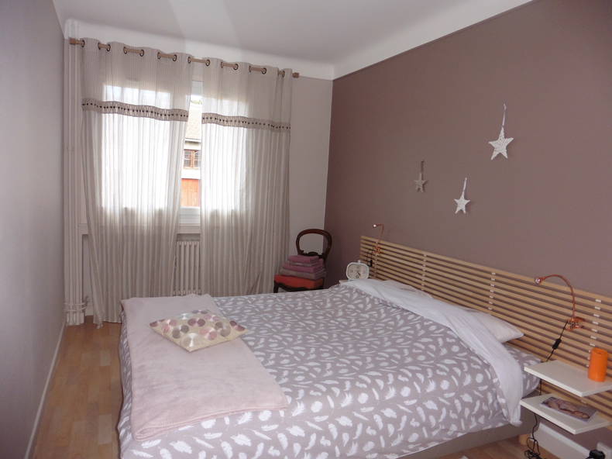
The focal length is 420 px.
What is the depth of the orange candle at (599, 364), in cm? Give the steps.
Edges: (600, 348), (595, 381)
Real size ≈ 16.3 cm
Apparent size = √((600 - 595)² + (381 - 348)²) = 33 px
Distance = focal length · real size / apparent size = 420 · 16.3 / 33 = 207.5 cm
